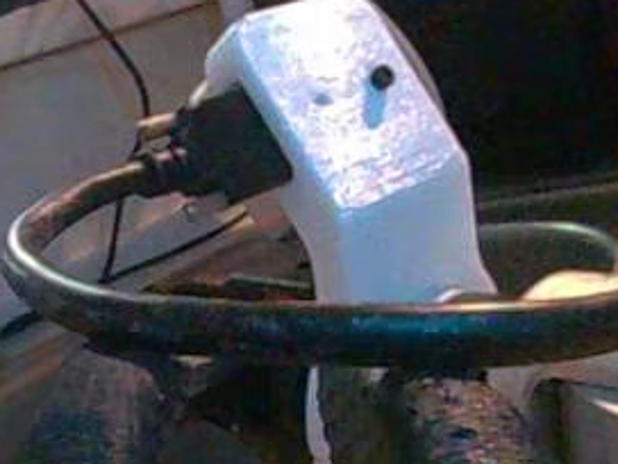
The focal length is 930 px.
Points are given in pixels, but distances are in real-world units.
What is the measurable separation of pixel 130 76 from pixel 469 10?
295 millimetres

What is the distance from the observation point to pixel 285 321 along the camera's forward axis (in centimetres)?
9.2

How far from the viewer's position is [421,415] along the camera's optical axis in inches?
3.15

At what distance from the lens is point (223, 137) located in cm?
19.7

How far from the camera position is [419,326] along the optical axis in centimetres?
9.3

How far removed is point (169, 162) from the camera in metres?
0.19

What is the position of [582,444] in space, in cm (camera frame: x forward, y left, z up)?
(15.6, -4.5, -3.5)

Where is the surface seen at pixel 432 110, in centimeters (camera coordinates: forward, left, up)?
(21.6, -2.8, 2.7)

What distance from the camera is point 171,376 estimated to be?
0.314 feet

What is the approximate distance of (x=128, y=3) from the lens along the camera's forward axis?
0.76m

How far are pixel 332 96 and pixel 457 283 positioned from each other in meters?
0.05

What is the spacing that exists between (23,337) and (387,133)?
0.52 m

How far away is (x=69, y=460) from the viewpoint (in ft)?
0.24

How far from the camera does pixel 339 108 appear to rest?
0.670ft

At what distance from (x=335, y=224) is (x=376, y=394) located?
108mm

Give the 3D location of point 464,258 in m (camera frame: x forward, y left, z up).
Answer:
(0.220, -0.036, -0.007)

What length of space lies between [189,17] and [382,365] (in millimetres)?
760
